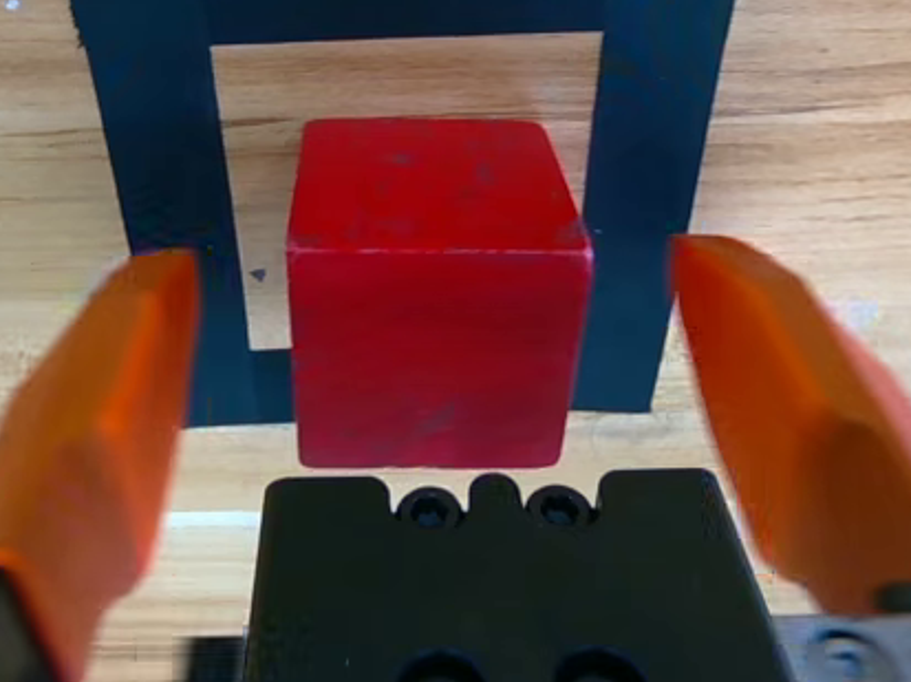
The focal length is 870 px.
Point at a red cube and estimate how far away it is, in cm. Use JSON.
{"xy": [435, 243], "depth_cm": 10.7}
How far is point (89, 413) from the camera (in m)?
0.10
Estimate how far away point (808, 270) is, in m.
0.16
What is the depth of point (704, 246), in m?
0.13
